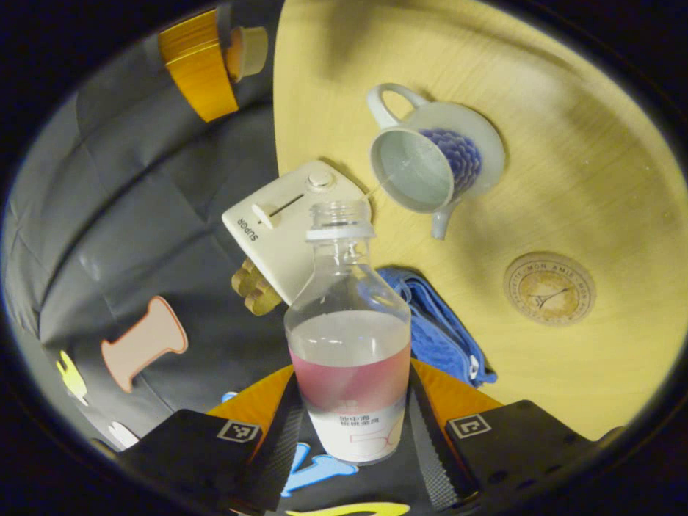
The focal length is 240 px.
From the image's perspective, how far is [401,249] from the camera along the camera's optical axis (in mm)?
362

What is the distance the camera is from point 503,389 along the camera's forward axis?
1.234 ft

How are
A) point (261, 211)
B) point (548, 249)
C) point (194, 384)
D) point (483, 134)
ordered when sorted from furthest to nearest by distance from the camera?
point (194, 384) → point (261, 211) → point (548, 249) → point (483, 134)

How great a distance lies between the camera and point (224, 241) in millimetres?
448

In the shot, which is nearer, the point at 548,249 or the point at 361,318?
the point at 361,318

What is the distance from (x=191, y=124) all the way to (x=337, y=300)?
0.582 meters

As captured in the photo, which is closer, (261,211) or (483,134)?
(483,134)

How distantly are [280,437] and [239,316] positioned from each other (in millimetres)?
389

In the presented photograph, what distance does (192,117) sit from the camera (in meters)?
0.352

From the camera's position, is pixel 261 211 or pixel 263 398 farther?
pixel 261 211

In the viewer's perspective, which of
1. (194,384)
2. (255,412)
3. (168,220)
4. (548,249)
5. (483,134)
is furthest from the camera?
(168,220)

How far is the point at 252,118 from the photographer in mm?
478

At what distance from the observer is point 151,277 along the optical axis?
39.3cm

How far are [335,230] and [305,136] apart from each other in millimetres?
326

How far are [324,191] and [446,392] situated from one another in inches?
10.57

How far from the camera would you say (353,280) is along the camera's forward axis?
0.100 metres

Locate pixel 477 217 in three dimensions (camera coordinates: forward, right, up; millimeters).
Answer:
(215, 140, 49)

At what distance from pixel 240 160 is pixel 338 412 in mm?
579

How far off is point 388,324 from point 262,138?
1.944 ft

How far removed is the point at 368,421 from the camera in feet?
0.289

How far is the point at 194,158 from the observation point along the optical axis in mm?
433

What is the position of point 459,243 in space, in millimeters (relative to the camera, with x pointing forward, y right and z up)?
(259, 139, 21)

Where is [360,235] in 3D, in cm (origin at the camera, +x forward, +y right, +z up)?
(9.9, 0.7, 1.1)
